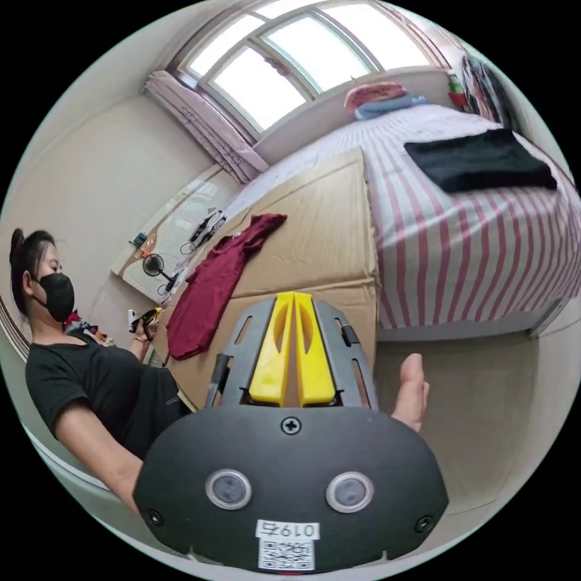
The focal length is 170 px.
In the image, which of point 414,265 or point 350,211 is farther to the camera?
point 350,211

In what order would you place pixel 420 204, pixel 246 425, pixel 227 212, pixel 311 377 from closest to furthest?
pixel 246 425 → pixel 311 377 → pixel 420 204 → pixel 227 212

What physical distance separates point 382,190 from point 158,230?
1.95m

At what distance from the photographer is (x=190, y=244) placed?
4.654 feet

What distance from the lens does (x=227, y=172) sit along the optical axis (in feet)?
6.54

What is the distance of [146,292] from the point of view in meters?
1.23

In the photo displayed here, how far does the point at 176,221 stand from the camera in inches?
59.46

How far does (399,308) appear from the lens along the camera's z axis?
327 mm

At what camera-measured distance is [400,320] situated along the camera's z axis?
362mm

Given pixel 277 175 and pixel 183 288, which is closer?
pixel 183 288

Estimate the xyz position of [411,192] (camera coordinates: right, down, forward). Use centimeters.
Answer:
(22.9, -19.1, 23.7)

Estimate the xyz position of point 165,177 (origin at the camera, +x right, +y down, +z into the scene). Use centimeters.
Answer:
(-149.9, -138.1, 139.4)

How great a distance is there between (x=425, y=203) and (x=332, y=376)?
0.31 m

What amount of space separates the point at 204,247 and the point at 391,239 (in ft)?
4.18

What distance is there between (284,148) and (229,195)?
0.98 meters

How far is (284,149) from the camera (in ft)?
5.71

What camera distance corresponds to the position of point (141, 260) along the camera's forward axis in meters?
1.21
